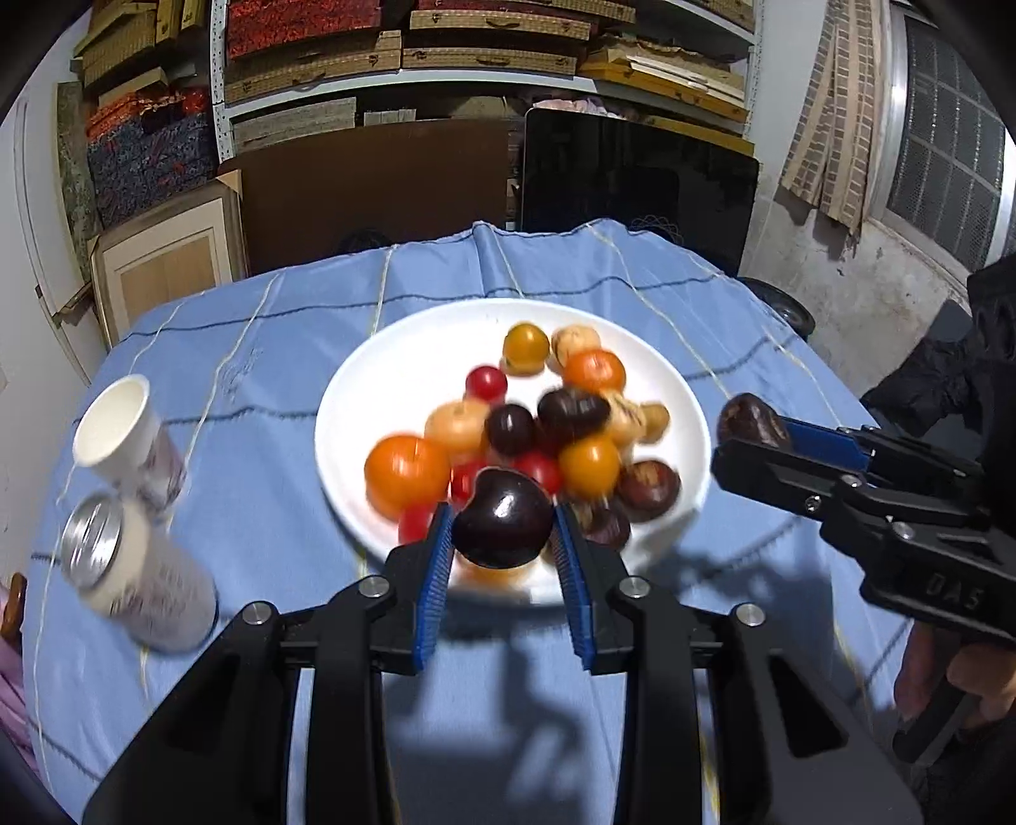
object width the dark plum at [502, 517]: 2.7 centimeters
the white plate at [356, 406]/the blue checked cloth at [267, 330] closer to camera: The white plate
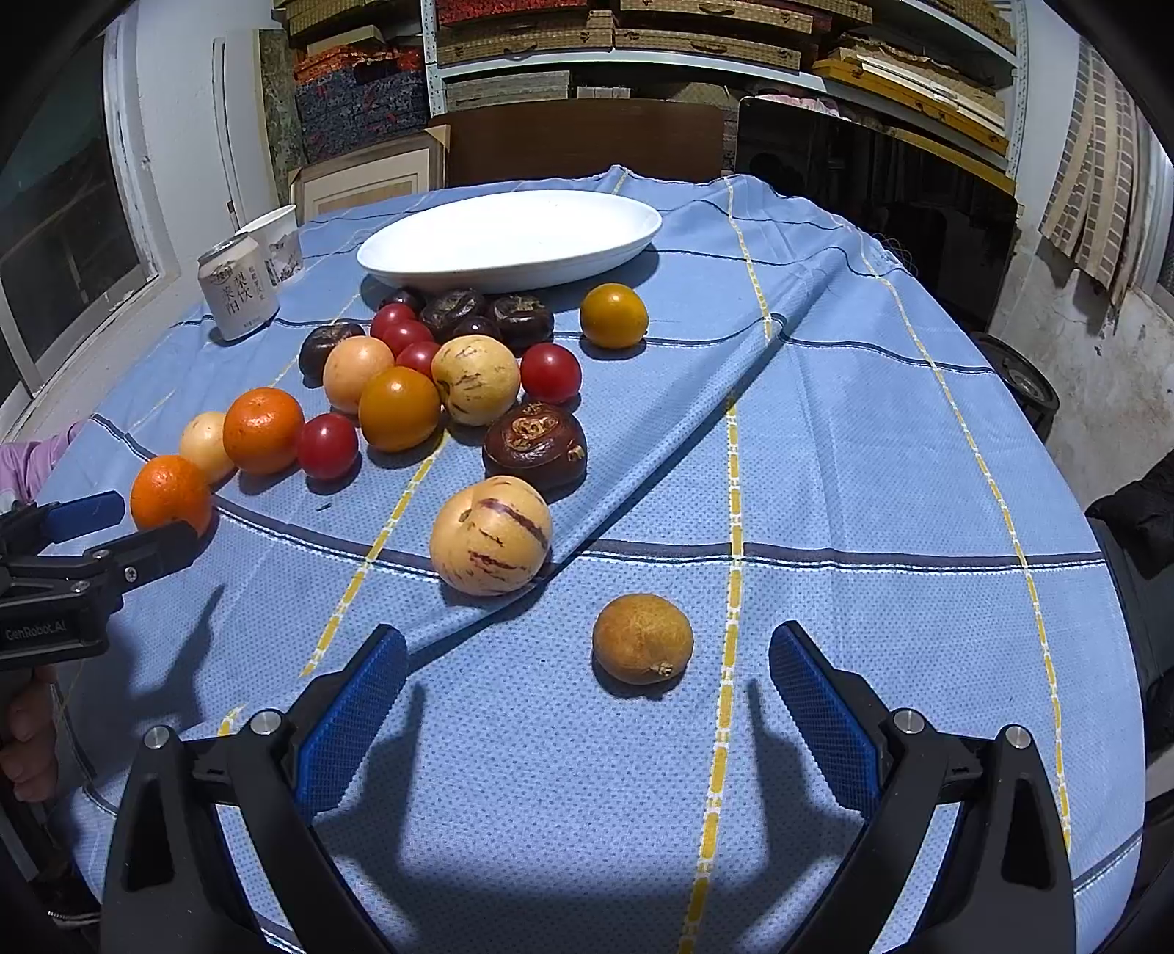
object width the small brown fruit at [642, 640]: 2.9 centimeters
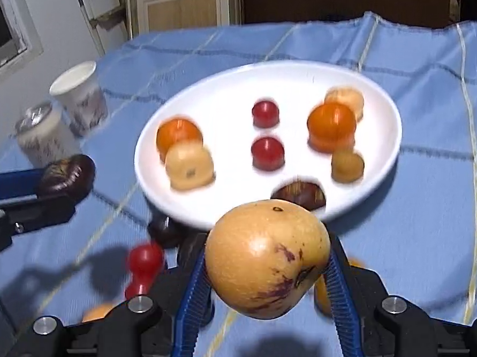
object width the yellow fruit at [266, 258]: 3.9 centimeters
